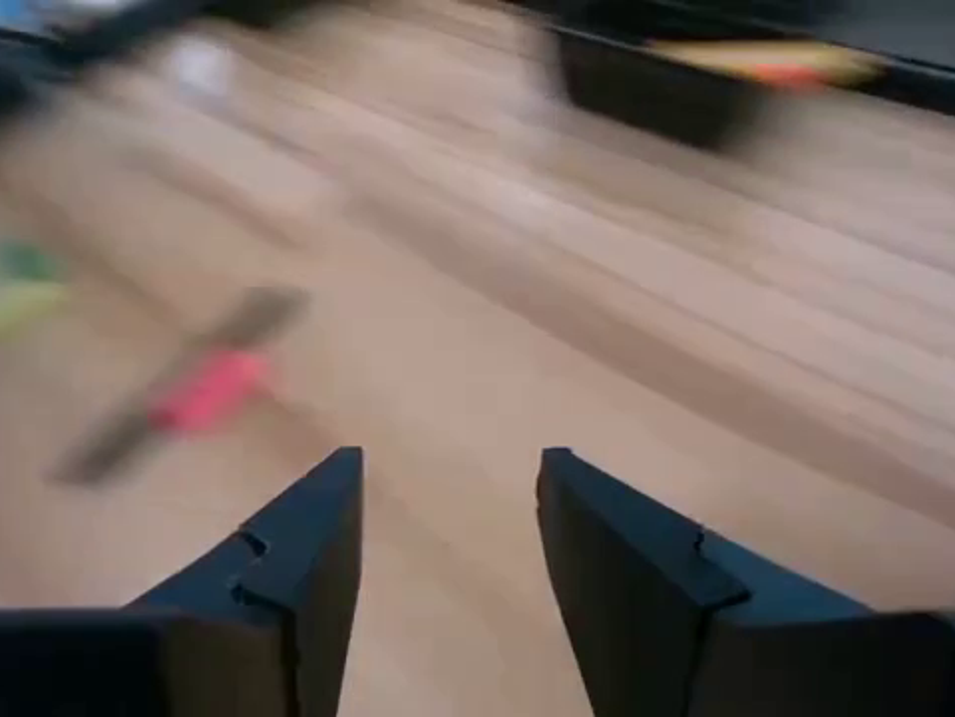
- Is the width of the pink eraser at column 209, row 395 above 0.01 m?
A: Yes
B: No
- A: Yes
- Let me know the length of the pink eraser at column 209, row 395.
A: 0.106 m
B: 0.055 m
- B: 0.055 m
